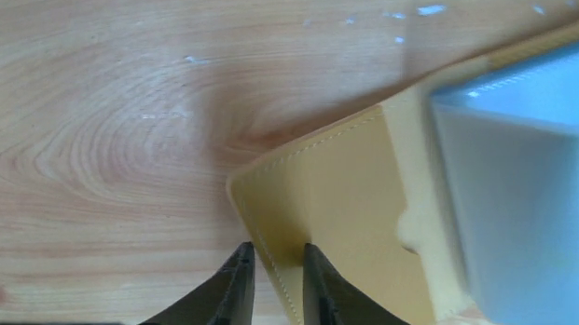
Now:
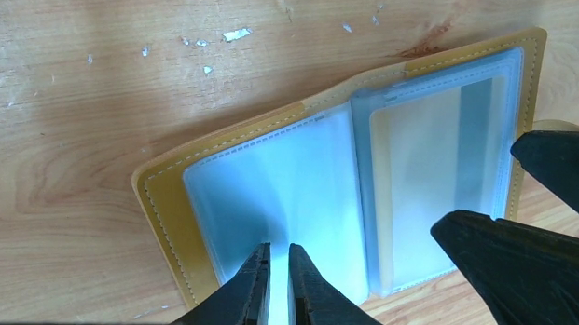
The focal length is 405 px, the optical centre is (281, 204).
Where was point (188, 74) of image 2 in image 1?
[381, 42]
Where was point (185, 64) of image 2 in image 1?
[379, 33]
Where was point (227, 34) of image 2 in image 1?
[423, 9]
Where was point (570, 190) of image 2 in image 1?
out of view
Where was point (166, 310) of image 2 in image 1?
hidden
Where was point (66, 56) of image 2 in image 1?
[289, 19]
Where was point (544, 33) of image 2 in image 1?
out of view
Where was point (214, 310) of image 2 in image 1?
on the gripper
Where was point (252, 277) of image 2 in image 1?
on the gripper
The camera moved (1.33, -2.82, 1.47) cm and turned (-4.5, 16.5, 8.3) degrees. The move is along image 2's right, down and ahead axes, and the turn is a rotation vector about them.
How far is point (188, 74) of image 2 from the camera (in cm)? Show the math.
Match in image 1: (381, 42)
Lens distortion: small
Without the rotation = (381, 42) rotated by (4.5, -16.5, -8.3) degrees = (237, 3)
Shift in y = 3 - 74 = -71 px
Pixels from centre = 3 - 204 = -201 px
Depth = (focal length × move down - pixels from centre × move ahead) / shift = (405 × (-2.82) - (-201) × 1.47) / (-71) = (-1142.1 - (-295.47)) / (-71) = -846.63 / (-71) = 11.9 cm
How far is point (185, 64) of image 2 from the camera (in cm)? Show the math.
Match in image 1: (379, 33)
Lens distortion: small
Without the rotation = (379, 33) rotated by (4.5, -16.5, -8.3) degrees = (234, -6)
Shift in y = -6 - 64 = -70 px
Pixels from centre = -6 - 204 = -210 px
Depth = (focal length × move down - pixels from centre × move ahead) / shift = (405 × (-2.82) - (-210) × 1.47) / (-70) = (-1142.1 - (-308.7)) / (-70) = -833.4 / (-70) = 11.9 cm
